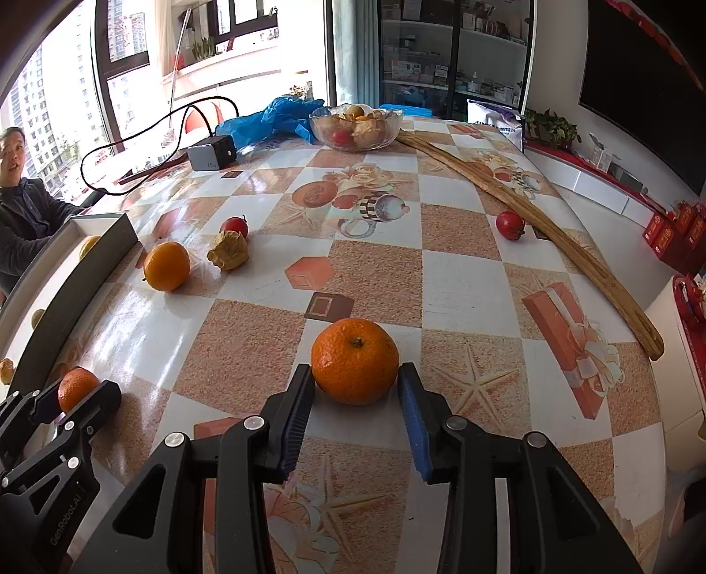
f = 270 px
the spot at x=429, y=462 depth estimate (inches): 2.5
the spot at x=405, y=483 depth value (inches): 3.7
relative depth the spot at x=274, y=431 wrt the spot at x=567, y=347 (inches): -2.2
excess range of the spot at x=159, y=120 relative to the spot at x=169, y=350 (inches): 4.0
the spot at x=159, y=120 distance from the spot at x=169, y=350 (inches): 13.0
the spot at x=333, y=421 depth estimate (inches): 4.4
